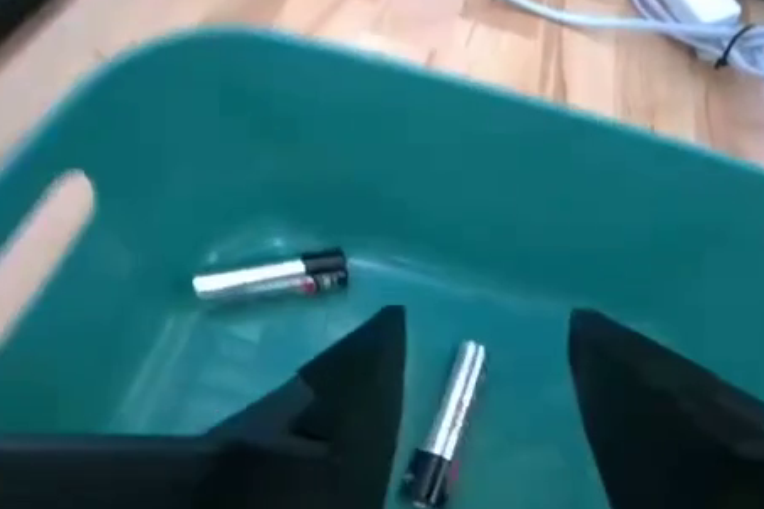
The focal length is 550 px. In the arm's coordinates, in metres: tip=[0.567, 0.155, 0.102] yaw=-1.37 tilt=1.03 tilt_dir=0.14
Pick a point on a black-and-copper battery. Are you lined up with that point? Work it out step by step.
Black-and-copper battery: at (425, 484)
Going straight down, the gripper lands at: (452, 437)
Gap right in the image ≈ -0.007 m
Gap up in the image ≈ -0.013 m
Image right, in the arm's axes = (cos(yaw), sin(yaw)) = (cos(-1.37), sin(-1.37)) = (0.199, -0.980)
Image up, in the arm's axes = (-sin(yaw), cos(yaw)) = (0.980, 0.199)
Move = gap right × image right + gap up × image up = -0.007 × (0.199, -0.980) + (-0.013) × (0.980, 0.199) = (-0.014, 0.004) m
New position = tip + move = (0.567, 0.155) + (-0.014, 0.004) = (0.553, 0.159) m
Distance to move = √((-0.014)² + 0.004²) = 0.015 m
Lined up (within 0.02 m)? 0.015 < 0.02, so yes
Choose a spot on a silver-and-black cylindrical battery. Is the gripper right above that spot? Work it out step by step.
Silver-and-black cylindrical battery: at (312, 273)
Going straight down, the gripper lands at: (452, 437)
Gap right in the image ≈ -0.046 m
Gap up in the image ≈ 0.047 m
Image right, in the arm's axes = (cos(yaw), sin(yaw)) = (cos(-1.37), sin(-1.37)) = (0.199, -0.980)
Image up, in the arm's axes = (-sin(yaw), cos(yaw)) = (0.980, 0.199)
Move = gap right × image right + gap up × image up = -0.046 × (0.199, -0.980) + 0.047 × (0.980, 0.199) = (0.037, 0.054) m
New position = tip + move = (0.567, 0.155) + (0.037, 0.054) = (0.604, 0.209) m
Distance to move = √(0.037² + 0.054²) = 0.065 m
Lined up (within 0.02 m)? 0.065 ≥ 0.02, so no
